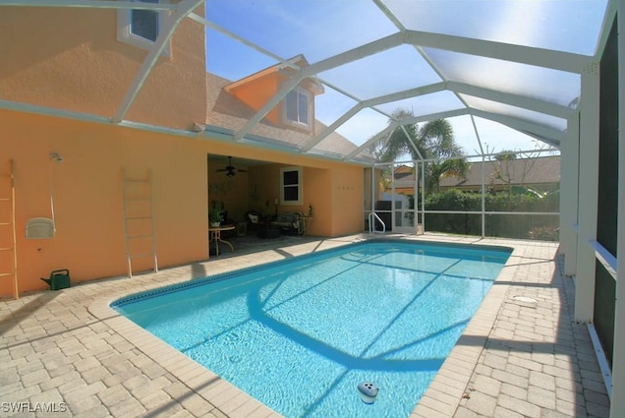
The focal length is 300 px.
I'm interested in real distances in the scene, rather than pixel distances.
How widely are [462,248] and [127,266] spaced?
9637mm

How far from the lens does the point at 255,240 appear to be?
11391 millimetres

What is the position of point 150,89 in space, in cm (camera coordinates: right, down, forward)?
(-364, -270, 683)

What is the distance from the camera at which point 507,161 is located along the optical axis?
15.8m

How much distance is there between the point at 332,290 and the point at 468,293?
2680 millimetres

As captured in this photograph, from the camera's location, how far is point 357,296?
590 centimetres

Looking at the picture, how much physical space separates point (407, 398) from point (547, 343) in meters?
1.71

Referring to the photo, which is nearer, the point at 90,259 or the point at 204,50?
the point at 90,259

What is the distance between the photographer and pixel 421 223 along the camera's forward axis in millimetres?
13297

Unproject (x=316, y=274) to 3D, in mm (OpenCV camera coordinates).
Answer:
(109, 1628, 7500)

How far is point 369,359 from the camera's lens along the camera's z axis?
365 centimetres

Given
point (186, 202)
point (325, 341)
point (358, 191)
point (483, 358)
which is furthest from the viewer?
point (358, 191)

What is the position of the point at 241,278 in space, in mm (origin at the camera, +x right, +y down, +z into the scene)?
(-1653, 1617, 7028)

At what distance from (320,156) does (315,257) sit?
3.73 m

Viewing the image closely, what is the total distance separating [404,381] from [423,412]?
3.48 feet

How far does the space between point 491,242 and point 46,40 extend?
12.5 meters

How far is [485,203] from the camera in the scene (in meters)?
13.5

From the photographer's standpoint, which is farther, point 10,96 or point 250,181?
point 250,181

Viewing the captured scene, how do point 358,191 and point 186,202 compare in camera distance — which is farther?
point 358,191

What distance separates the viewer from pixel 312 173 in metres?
12.5

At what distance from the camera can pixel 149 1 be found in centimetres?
700

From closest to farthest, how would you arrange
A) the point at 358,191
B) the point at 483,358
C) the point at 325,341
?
the point at 483,358
the point at 325,341
the point at 358,191

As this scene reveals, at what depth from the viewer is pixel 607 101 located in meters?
2.96
